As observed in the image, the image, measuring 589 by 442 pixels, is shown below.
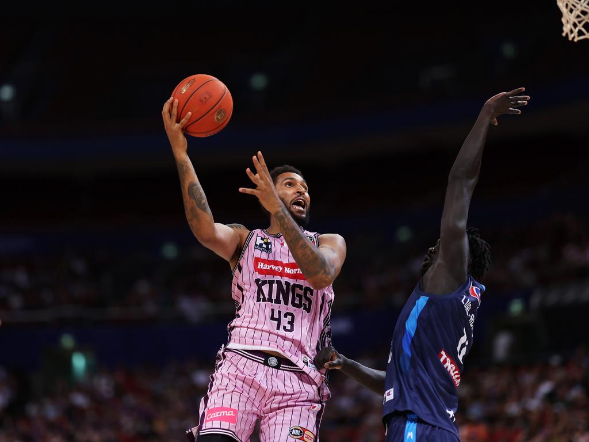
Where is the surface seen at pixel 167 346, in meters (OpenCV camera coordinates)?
(-3.50, 3.44, 45.87)

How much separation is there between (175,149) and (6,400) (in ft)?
107

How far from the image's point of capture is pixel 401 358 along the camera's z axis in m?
10.0

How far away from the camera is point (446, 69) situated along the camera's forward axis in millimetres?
49937

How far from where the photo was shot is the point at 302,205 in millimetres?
11680

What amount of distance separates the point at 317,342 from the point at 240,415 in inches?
42.6

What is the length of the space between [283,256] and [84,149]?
4219 centimetres

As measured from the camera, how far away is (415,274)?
41344mm

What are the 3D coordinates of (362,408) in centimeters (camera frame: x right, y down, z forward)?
(138, 380, 3387)

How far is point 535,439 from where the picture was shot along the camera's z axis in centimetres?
2366

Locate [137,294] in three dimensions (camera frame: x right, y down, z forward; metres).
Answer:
(-4.55, 2.14, 48.25)

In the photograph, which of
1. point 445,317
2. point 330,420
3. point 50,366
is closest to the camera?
point 445,317

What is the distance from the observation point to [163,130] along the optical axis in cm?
5078

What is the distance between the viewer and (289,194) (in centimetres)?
1164

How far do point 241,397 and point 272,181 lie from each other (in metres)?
1.87

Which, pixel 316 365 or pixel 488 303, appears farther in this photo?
pixel 488 303

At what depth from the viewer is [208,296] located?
47500mm

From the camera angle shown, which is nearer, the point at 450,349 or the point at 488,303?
the point at 450,349

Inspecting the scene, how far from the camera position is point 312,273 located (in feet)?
34.0

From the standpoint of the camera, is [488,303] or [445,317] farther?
[488,303]

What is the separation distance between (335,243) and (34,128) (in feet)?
137

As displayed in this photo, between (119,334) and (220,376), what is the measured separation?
35.7 m

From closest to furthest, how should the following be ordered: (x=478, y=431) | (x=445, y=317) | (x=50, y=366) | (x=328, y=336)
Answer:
(x=445, y=317), (x=328, y=336), (x=478, y=431), (x=50, y=366)
